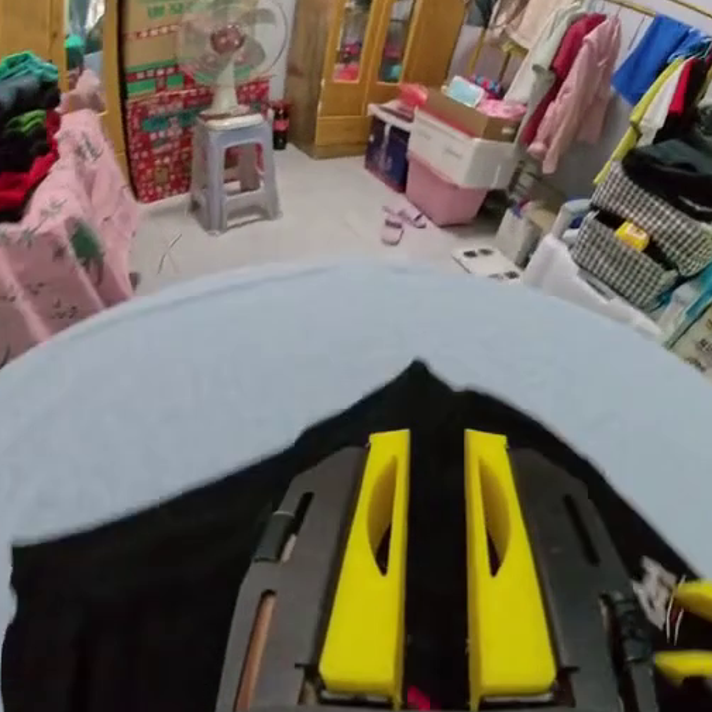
### Where along the depth axis is the spot at [186, 129], counting from the camera? Use m. Tell me briefly.
Maybe 1.68 metres.

### how far between the spot at [537, 203] and the stool at [234, 136]
Use m. Tell me briefly. Don't guess: give "N/A" if it isn't shown.
approx 1.28 metres

